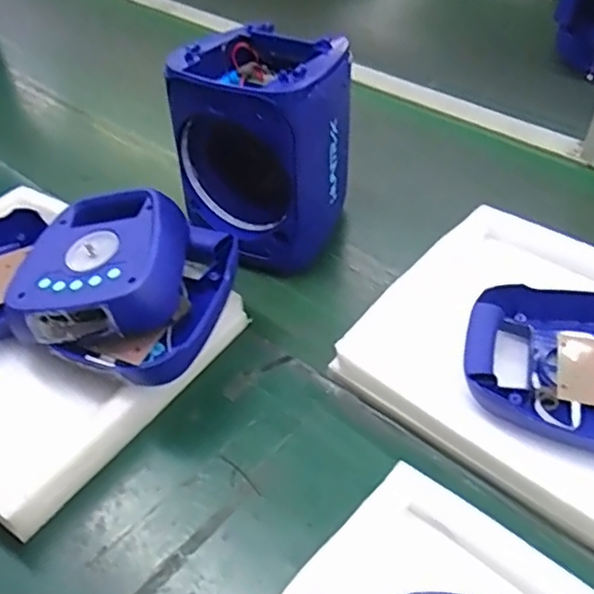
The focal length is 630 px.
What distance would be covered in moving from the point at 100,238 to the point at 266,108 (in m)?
0.200

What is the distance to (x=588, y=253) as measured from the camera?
702 millimetres

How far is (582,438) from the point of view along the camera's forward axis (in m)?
0.516

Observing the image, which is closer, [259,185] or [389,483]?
[389,483]

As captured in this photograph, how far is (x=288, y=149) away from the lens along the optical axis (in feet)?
2.024

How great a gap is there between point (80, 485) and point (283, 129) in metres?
0.367

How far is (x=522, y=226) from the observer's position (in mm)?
728

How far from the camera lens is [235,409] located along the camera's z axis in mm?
586

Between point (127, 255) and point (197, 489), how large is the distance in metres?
0.214

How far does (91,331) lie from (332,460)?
9.43 inches

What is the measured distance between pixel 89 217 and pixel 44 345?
13.8 cm

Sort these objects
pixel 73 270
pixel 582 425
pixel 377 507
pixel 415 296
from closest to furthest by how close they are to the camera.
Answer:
pixel 377 507, pixel 582 425, pixel 73 270, pixel 415 296

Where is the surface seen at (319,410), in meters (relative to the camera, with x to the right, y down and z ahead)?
(0.021, 0.104, 0.573)

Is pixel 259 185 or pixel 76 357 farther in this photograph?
pixel 259 185

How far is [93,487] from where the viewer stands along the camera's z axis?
1.759ft

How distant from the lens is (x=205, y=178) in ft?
2.331

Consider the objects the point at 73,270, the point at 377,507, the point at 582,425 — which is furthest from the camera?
the point at 73,270

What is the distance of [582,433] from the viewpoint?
51.8 centimetres

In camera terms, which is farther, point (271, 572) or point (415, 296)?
point (415, 296)

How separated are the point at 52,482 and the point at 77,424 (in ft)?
0.162

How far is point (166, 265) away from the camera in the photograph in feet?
1.836

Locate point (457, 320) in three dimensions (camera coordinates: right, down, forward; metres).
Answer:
(0.166, 0.024, 0.647)

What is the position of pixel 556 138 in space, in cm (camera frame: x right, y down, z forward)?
(36.3, -22.1, 88.0)
